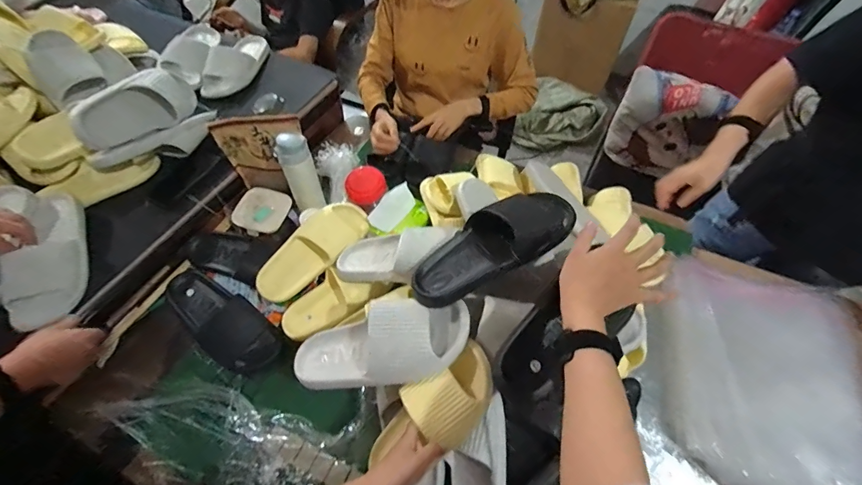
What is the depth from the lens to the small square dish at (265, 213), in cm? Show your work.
Edges: (232, 210), (289, 210)
Real size across the line of sight ≈ 12.9 cm
Size in pixels = 289 - 232 = 57 px
Focal length ≈ 390 px
Distance = focal length * real size / size in pixels = 390 * 12.9 / 57 = 88.3 cm
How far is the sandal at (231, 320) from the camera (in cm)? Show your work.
Edges: (177, 276), (266, 365)
Real size across the line of sight ≈ 24.3 cm
Size in pixels = sqrt((266 - 177)^2 + (365 - 276)^2) = 126 px
Distance = focal length * real size / size in pixels = 390 * 24.3 / 126 = 75.2 cm
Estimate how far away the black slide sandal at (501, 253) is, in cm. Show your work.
Edges: (411, 287), (570, 204)
Real size across the line of sight ≈ 27.3 cm
Size in pixels = sqrt((570 - 411)^2 + (287 - 204)^2) = 179 px
Distance = focal length * real size / size in pixels = 390 * 27.3 / 179 = 59.5 cm
